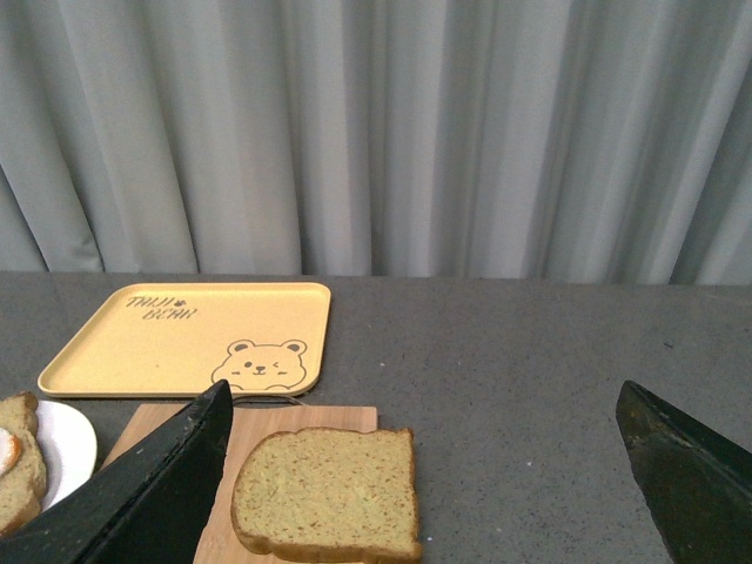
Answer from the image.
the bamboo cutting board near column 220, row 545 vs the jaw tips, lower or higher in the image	Lower.
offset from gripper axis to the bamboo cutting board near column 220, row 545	12.7 centimeters left, then 27.6 centimeters down.
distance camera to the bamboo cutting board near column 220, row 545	35.2 centimeters.
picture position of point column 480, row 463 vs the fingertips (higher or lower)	Lower.
